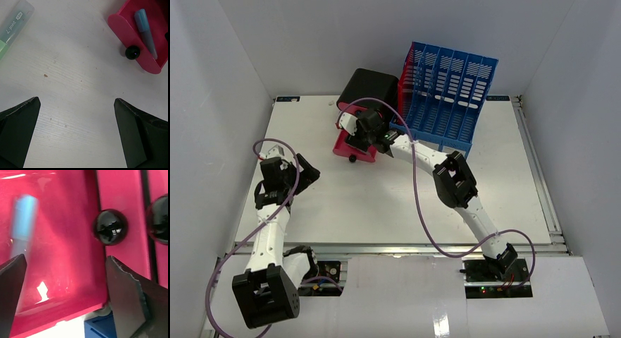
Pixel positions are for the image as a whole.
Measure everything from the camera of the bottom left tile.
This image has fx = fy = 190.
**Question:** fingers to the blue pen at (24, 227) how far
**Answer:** Approx. 6.9 cm.

